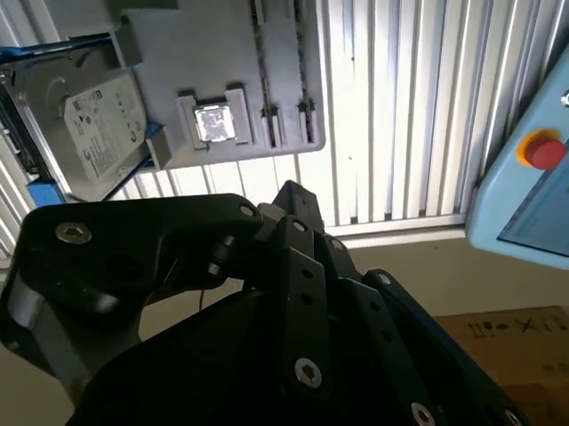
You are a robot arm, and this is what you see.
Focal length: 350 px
Query: Estimate the camera's range to the grey parts holder at pixel (223, 62). Report lengths in cm. Digits only.
Result: 31.8
Query: Can you measure the square processor chip at pixel (214, 122) to the grey parts holder at pixel (223, 62)? Report lengths in cm. Digits only.
Result: 5.5
Query: Estimate how far from the lens the red button at pixel (542, 151) is. Report lengths in cm. Digits only.
Result: 31.5
Query: How much distance separates the camera from the square processor chip at pixel (214, 122)? Report lengths in cm. Digits only.
Result: 33.6
Query: How far is it from the spot at (443, 18) over to the red button at pixel (542, 151)? Report lengths in cm. Digits only.
Result: 15.0
Query: Distance from camera: which is greater, the spot at (168, 37) or the spot at (412, 376)?
Result: spot at (168, 37)
